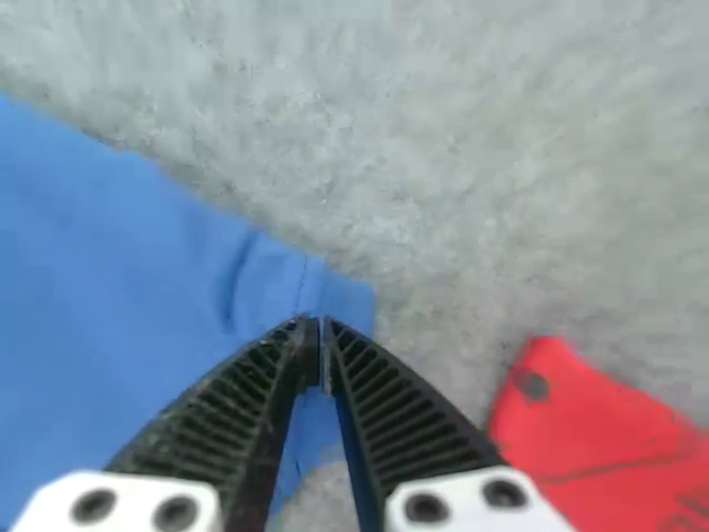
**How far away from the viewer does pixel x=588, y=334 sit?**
Pixel x=588, y=334 sits about 0.170 m away.

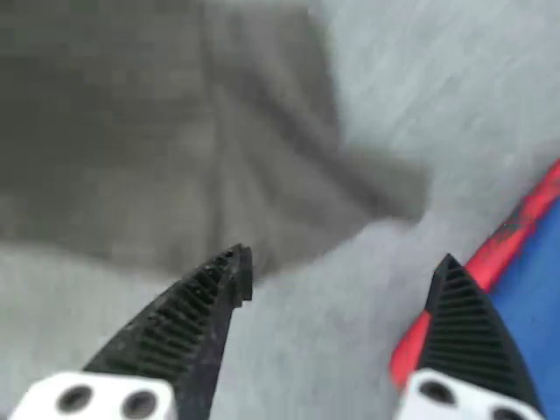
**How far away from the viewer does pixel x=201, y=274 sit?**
Pixel x=201, y=274 sits about 0.117 m away.

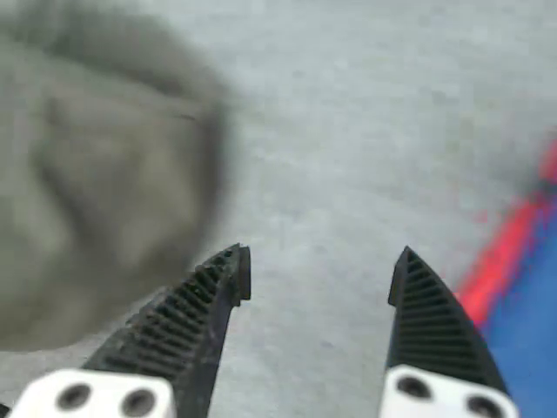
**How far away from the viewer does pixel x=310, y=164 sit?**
Pixel x=310, y=164 sits about 0.200 m away.

